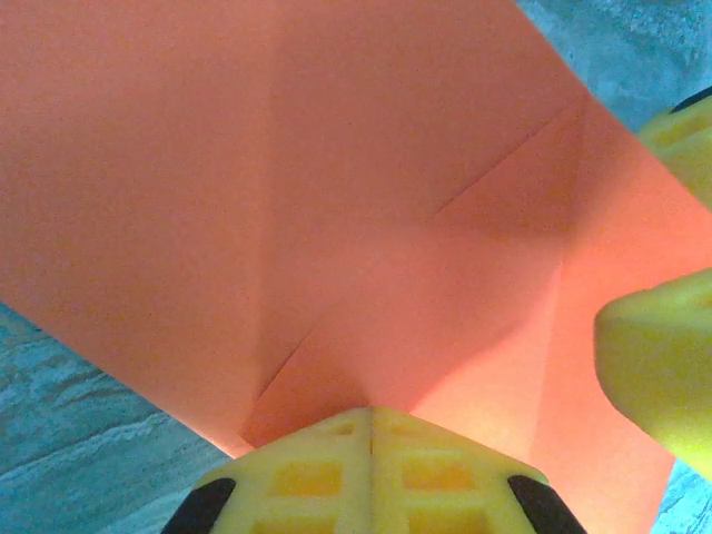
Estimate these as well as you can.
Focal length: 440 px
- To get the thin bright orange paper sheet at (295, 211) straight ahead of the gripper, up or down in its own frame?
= up
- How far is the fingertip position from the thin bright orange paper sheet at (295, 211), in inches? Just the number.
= 1.9
